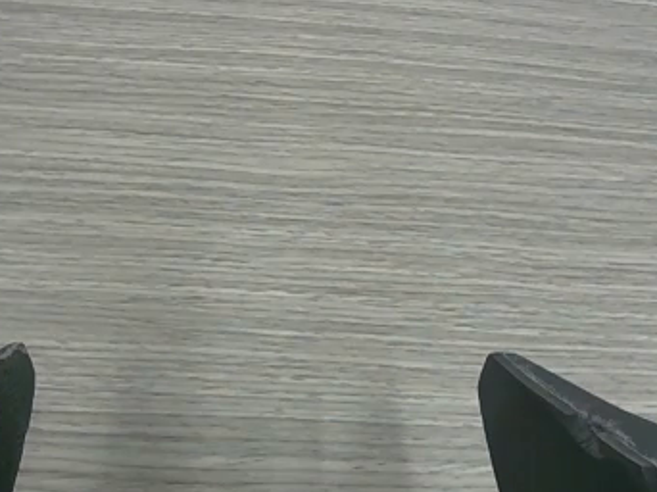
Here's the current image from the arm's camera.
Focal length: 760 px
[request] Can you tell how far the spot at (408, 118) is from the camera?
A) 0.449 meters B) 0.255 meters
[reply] B) 0.255 meters
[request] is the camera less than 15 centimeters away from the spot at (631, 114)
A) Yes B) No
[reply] B) No
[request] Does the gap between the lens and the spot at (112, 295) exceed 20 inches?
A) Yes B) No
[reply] B) No
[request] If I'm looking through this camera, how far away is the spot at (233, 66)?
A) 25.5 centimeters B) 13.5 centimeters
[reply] A) 25.5 centimeters
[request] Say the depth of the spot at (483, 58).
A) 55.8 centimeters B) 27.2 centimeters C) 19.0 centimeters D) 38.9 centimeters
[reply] B) 27.2 centimeters
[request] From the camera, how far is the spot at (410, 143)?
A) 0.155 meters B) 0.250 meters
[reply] B) 0.250 meters
